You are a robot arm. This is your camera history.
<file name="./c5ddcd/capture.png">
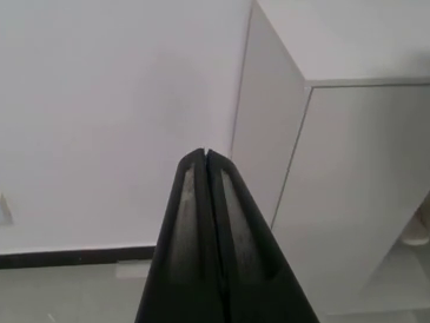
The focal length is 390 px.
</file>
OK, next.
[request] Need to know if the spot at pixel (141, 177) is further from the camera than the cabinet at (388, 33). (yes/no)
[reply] Yes
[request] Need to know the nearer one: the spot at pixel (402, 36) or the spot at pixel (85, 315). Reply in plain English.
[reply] The spot at pixel (402, 36) is nearer.
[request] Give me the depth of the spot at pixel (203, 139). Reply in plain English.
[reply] The camera is 97.4 cm from the spot at pixel (203, 139).
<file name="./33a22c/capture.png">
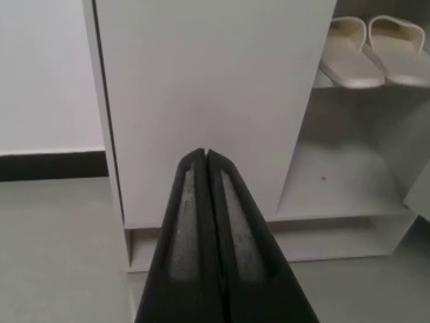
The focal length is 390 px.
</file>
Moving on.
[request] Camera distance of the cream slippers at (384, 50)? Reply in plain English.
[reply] Close to 68.8 cm.
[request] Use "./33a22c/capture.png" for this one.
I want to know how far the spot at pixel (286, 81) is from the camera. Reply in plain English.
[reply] The depth is 53.5 cm.
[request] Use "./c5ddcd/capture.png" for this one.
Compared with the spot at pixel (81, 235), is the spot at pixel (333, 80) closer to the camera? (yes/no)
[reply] Yes
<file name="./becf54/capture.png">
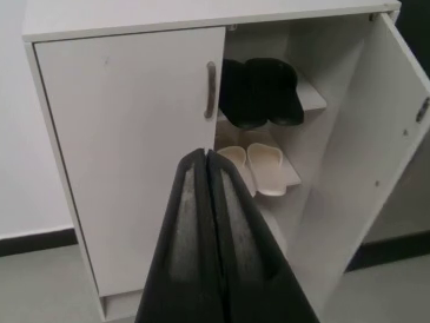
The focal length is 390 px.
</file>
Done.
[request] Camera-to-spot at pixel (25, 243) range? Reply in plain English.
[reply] It's roughly 119.3 cm from the lens.
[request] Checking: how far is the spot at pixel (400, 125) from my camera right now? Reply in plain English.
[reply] Its depth is about 69.9 cm.
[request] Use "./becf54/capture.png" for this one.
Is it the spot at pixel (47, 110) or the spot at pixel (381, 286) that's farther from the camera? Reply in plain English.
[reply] The more distant is the spot at pixel (381, 286).
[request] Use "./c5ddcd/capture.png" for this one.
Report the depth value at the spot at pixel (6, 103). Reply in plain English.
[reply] 81.8 cm from the camera.
